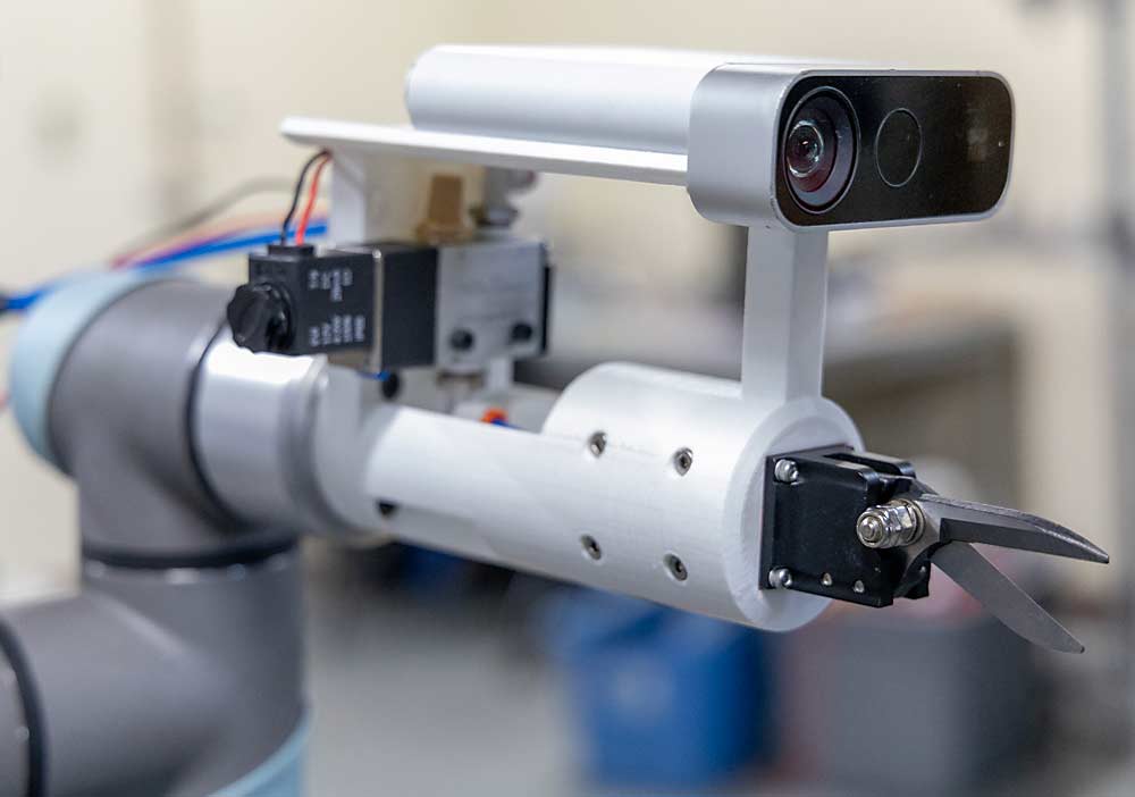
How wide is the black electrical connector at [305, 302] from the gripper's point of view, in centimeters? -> I'd estimate 3.1 cm.
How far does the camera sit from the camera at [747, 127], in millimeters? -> Its depth is about 590 mm.
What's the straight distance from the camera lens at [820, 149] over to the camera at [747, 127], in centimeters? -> Straight line: 2.9 cm.
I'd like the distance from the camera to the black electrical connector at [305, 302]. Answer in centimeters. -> That's 67.9 cm.
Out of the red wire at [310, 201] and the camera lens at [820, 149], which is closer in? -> It looks like the camera lens is nearer.
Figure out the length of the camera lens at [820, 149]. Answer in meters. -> It's about 0.031 m long.
